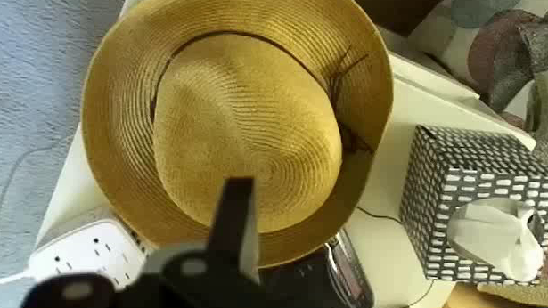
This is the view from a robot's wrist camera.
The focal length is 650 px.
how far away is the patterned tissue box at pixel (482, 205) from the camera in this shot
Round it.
Around 58 centimetres.
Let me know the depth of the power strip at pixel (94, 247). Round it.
Around 70 centimetres.
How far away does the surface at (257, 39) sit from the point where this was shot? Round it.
Around 61 centimetres.
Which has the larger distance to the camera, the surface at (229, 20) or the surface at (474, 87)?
The surface at (474, 87).
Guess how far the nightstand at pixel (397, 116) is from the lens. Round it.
Around 68 centimetres.
